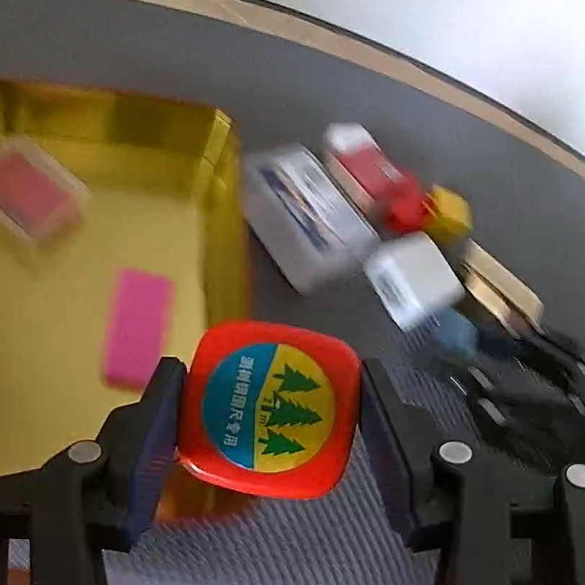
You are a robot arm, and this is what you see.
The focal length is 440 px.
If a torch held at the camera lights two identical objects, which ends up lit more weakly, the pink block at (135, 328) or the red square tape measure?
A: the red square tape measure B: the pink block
B

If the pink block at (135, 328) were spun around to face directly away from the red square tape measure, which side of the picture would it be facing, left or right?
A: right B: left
B

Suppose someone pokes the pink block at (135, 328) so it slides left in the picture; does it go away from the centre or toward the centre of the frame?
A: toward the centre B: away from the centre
B

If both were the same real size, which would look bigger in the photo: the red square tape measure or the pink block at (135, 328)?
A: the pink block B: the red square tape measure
B

